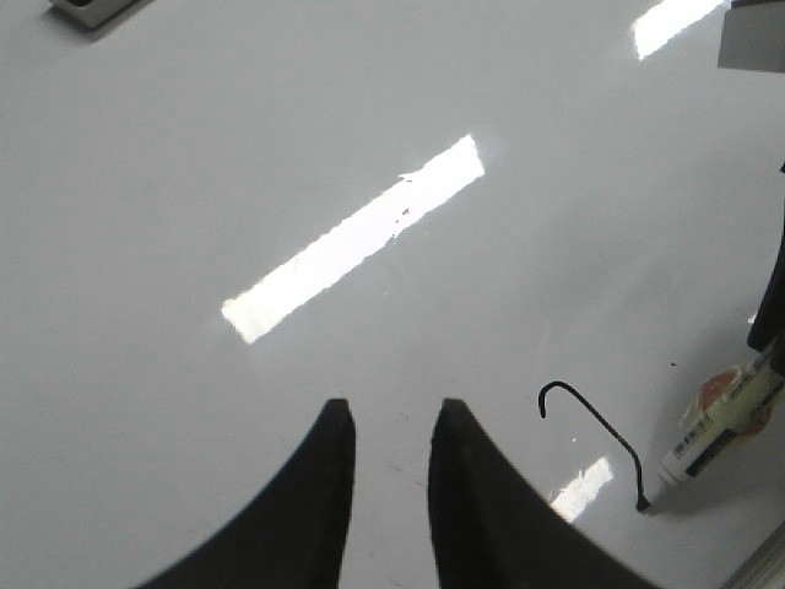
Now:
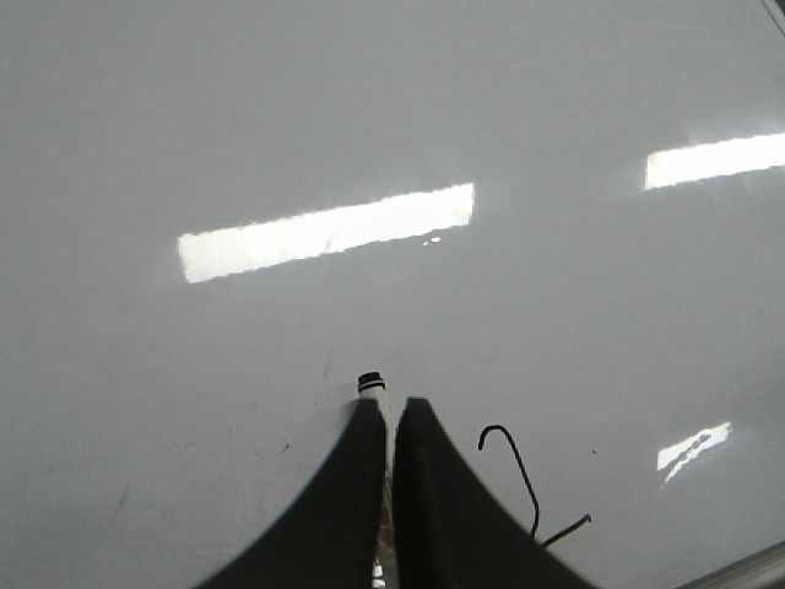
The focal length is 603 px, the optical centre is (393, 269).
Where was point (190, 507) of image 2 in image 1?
out of view
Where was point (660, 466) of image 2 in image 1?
hidden
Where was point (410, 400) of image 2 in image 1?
[446, 402]
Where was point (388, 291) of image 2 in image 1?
[377, 291]
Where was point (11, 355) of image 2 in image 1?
[14, 530]
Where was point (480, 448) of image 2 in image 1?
[543, 414]
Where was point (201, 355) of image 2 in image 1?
[206, 446]
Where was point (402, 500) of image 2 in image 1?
on the gripper
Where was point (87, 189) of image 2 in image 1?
[28, 326]
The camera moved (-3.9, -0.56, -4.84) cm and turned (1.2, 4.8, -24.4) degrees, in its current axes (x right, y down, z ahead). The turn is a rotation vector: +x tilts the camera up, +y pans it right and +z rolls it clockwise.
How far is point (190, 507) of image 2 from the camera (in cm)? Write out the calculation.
Match in image 1: out of view, so can't triangulate
Estimated depth ≈ 30.8 cm
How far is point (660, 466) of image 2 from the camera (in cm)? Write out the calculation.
Match in image 1: hidden, so can't triangulate
Estimated depth ≈ 39.0 cm
